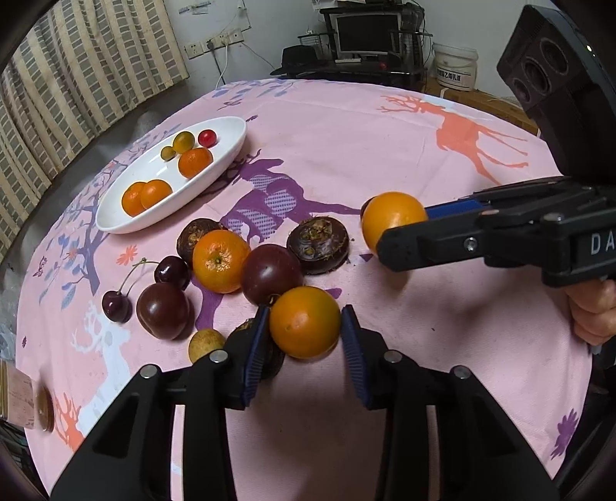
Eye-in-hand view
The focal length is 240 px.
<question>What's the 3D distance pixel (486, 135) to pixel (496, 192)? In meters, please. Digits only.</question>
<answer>0.216</answer>
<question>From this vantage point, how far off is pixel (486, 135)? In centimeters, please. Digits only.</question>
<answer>21.6</answer>
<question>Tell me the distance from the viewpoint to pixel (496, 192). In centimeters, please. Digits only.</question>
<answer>9.9</answer>
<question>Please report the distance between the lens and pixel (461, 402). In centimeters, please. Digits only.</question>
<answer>4.9</answer>
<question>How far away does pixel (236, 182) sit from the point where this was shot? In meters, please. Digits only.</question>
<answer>0.237</answer>
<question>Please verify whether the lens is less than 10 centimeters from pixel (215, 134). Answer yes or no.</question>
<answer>no</answer>
